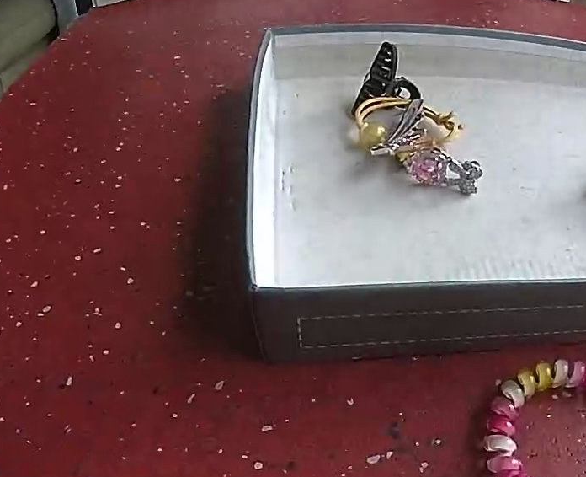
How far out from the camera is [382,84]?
0.863 ft

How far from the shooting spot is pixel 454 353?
162mm

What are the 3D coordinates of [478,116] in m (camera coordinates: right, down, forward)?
(0.099, -0.070, 0.269)

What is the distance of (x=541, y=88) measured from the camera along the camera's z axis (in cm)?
30.0

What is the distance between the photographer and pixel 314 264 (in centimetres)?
19.4

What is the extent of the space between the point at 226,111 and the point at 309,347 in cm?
17.9

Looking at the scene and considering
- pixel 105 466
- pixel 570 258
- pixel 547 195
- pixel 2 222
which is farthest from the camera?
pixel 2 222

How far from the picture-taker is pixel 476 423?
0.143 meters

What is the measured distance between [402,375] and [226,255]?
0.278 feet

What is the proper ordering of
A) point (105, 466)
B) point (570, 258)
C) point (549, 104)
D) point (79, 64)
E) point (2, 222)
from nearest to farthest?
point (105, 466), point (570, 258), point (2, 222), point (549, 104), point (79, 64)

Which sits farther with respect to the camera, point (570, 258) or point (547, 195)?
point (547, 195)

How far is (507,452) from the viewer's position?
0.130 meters

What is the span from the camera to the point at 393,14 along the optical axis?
0.412 m

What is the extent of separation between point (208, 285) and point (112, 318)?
3.9 cm

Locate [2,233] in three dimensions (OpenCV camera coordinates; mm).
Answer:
(-148, -10, 236)

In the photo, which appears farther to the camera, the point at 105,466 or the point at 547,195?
the point at 547,195

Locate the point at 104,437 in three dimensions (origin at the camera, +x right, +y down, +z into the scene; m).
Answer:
(-0.062, 0.061, 0.150)

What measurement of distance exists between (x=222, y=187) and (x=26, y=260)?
0.318 ft

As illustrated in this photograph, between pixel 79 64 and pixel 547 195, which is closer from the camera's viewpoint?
pixel 547 195

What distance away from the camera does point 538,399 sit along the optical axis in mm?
148

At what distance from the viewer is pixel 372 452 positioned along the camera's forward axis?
0.140 metres

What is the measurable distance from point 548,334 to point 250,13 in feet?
1.243
